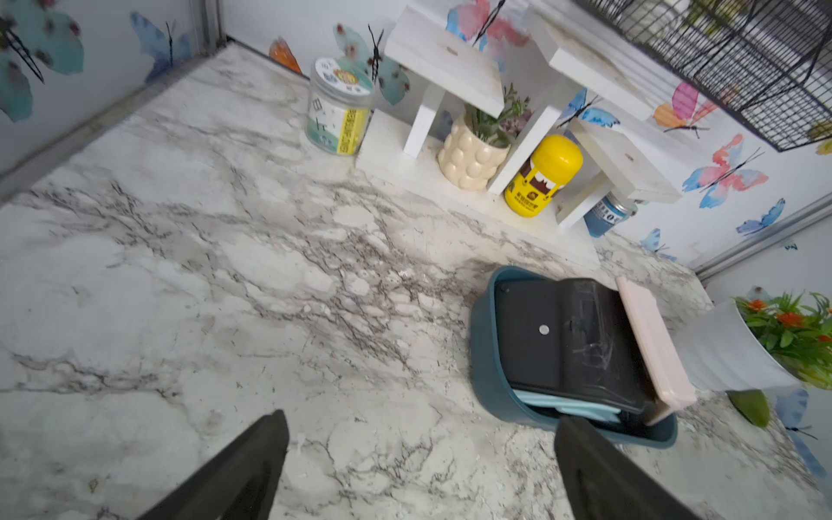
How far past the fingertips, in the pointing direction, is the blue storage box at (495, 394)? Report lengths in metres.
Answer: 0.130m in the pointing direction.
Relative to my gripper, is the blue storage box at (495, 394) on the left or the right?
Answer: For the blue storage box at (495, 394), it's right.
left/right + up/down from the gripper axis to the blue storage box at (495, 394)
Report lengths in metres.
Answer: You'd move 0.071m to the right and 0.136m down.
